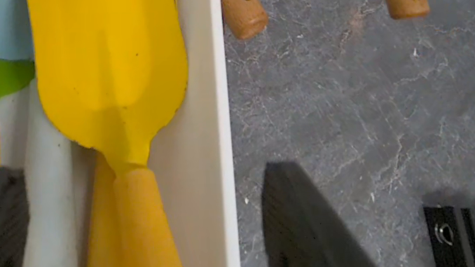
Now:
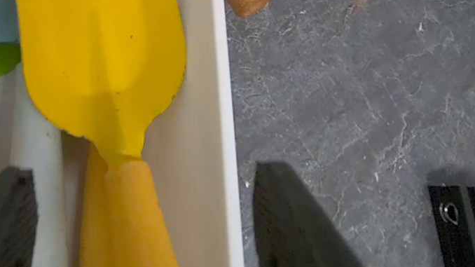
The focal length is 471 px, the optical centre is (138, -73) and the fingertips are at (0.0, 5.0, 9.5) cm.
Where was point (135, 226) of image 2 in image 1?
[141, 228]
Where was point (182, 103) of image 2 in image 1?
[184, 117]
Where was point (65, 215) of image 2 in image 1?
[74, 221]
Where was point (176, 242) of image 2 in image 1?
[179, 249]
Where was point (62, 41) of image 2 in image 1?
[73, 59]
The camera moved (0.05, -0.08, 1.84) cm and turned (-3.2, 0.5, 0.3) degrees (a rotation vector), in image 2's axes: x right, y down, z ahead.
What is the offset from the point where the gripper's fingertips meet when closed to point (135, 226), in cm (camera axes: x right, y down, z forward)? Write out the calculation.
Same point in image 1: (141, 228)
Lens distortion: small
Corrected for the turn = (141, 228) rotated by (3.2, -0.5, -0.3) degrees = (138, 192)
Parallax in y = 192 - 226 = -34 px
Pixels from centre = 192 - (-73) = 265 px
Depth = (focal length × move down - pixels from centre × move ahead) / parallax = (471 × (-0.08) - 265 × 1.84) / (-34) = (-37.68 - 487.6) / (-34) = -525.28 / (-34) = 15.4 cm
Right of the camera ≈ -0.1 cm
Down from the camera ≈ 9.1 cm
Offset = (right, down, depth) - fingertips = (-0.1, 9.1, 15.4) - (0.0, 5.0, 9.5) = (-0.1, 4.1, 5.9) cm
Would the fingertips close on that exact spot? no
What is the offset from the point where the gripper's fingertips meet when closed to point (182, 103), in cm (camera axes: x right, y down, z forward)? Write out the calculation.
Same point in image 1: (184, 117)
Lens distortion: small, but non-square pixels can throw off triangulation
Depth ≈ 19.0 cm
Right of the camera ≈ 1.8 cm
Down from the camera ≈ 6.6 cm
Offset = (right, down, depth) - fingertips = (1.8, 6.6, 19.0) - (0.0, 5.0, 9.5) = (1.8, 1.6, 9.5) cm
Would the fingertips close on that exact spot? no
